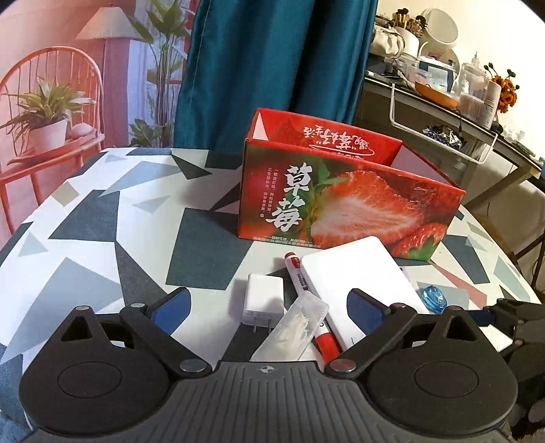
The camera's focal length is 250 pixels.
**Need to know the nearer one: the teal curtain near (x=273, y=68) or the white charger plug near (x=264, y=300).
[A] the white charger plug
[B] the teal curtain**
A

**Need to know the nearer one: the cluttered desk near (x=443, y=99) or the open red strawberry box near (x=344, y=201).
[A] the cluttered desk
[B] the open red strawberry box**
B

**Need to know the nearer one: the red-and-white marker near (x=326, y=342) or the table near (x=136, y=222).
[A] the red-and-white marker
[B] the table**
A

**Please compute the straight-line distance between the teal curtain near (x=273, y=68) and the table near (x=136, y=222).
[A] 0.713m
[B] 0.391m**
B

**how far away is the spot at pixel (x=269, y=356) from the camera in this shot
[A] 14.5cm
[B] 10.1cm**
A

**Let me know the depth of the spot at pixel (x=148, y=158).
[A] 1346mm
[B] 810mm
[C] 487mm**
C

